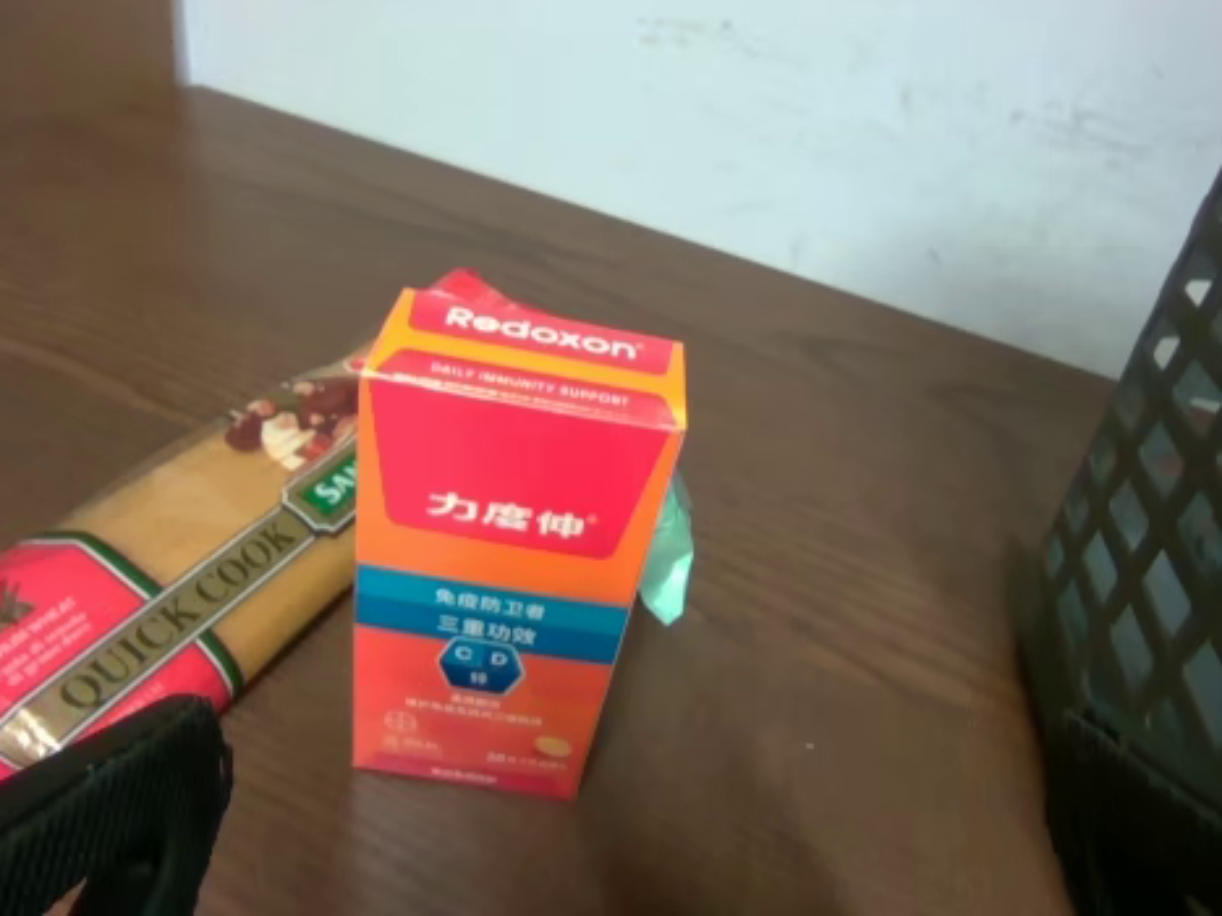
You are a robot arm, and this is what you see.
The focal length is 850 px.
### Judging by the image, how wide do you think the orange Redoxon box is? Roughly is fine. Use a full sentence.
Width-wise, the orange Redoxon box comes in at 7 cm.

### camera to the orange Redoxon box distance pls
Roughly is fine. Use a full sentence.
The orange Redoxon box appears at a camera distance of 18 cm.

